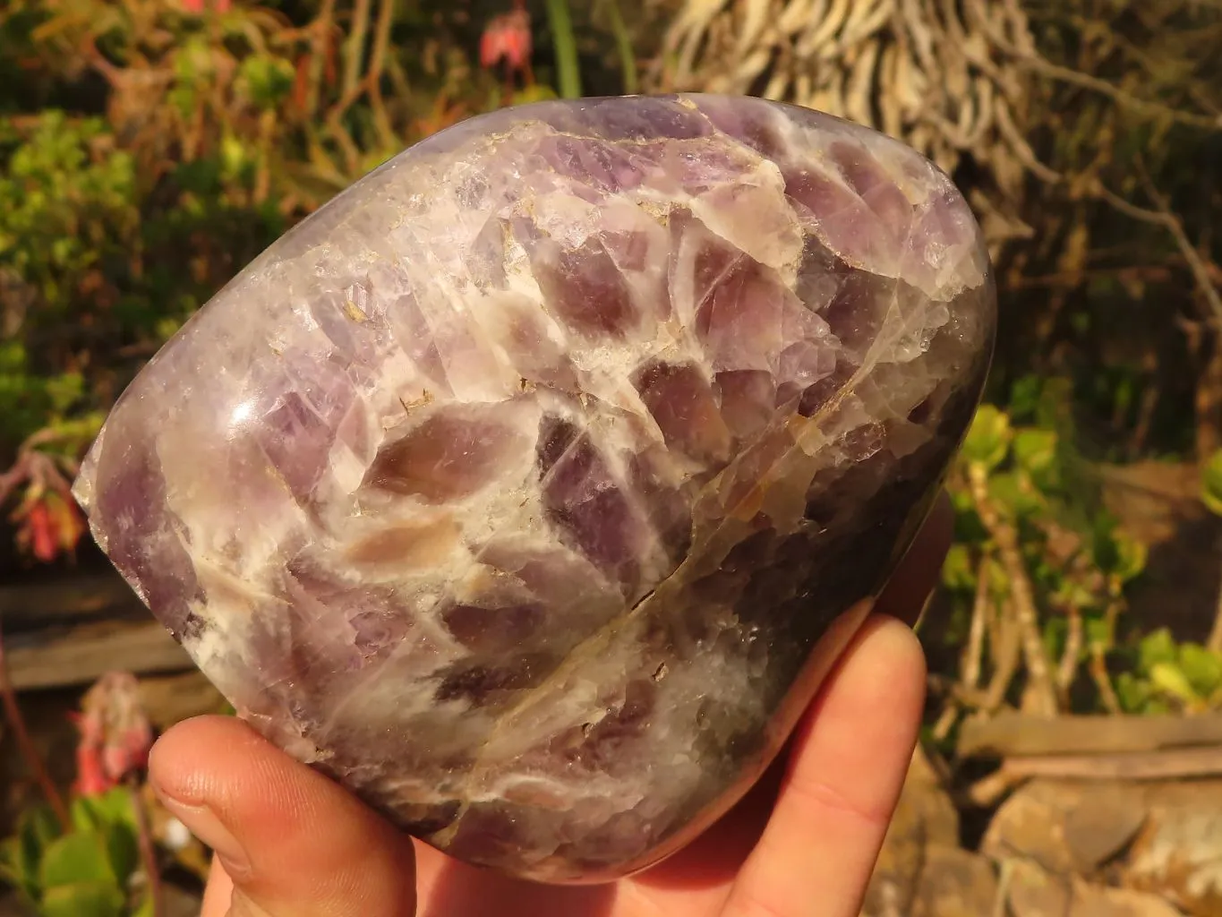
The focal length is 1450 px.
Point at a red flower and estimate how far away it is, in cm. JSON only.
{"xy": [111, 733], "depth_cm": 53.8}
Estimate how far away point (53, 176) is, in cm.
76.9
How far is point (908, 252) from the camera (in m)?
0.427
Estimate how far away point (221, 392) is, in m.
0.398
